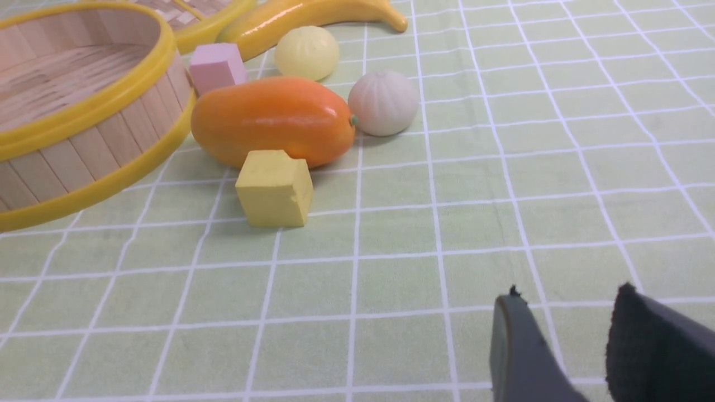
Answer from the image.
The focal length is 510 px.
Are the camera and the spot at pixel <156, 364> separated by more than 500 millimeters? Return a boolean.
false
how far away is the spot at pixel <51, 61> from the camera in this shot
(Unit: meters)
I'd estimate 0.449 meters.
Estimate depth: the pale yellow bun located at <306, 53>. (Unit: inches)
Close to 16.5 inches.
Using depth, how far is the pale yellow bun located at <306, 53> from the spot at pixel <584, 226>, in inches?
10.2 inches or so.
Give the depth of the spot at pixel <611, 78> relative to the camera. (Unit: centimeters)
I'd estimate 39.5 centimeters.
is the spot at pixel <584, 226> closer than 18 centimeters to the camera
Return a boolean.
false
